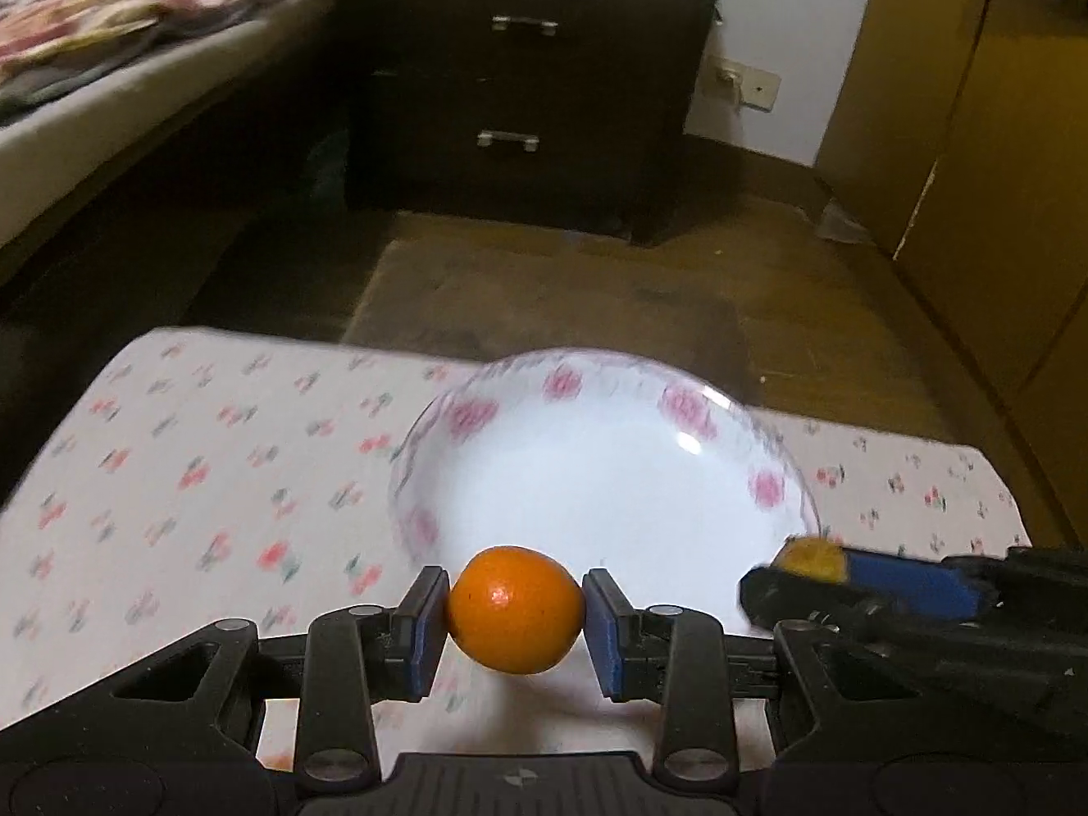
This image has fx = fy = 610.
What width must the gripper clear to close on the mandarin orange at (514, 602)?
(A) 2.1 inches
(B) 0.4 inches
(C) 1.2 inches
(D) 0.7 inches
C
Distance of the cherry-print cloth at (218, 472) from the lens?
(A) 42.0 inches
(B) 83.8 inches
(C) 21.0 inches
(D) 10.5 inches
D
In this picture, how far from the camera is the flowered white plate at (614, 462)?
(A) 19.8 inches
(B) 11.7 inches
(C) 33.3 inches
(D) 6.9 inches
B
Compute the depth of the mandarin orange at (514, 602) in camera coordinates.
(A) 5.3 inches
(B) 2.6 inches
(C) 21.8 inches
(D) 10.8 inches
A
